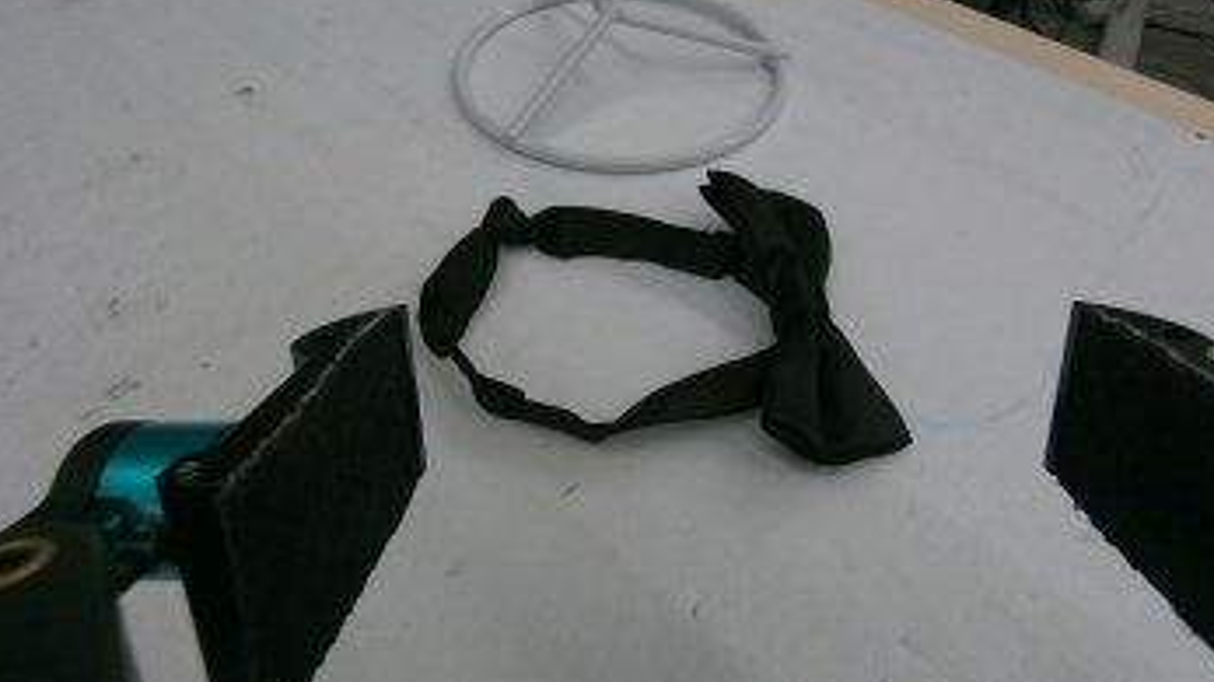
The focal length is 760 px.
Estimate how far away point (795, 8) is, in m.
0.36
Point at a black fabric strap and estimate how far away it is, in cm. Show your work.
Pixel: (830, 417)
Edges: (429, 283), (830, 323)
Size in the image = sqrt((830 - 429)**2 + (323 - 283)**2) = 403 px
Actual size ~ 11.3 cm
Depth = focal length * actual size / size in the image = 760 * 11.3 / 403 = 21.3 cm
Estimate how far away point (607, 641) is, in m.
0.17
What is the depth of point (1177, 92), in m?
0.36
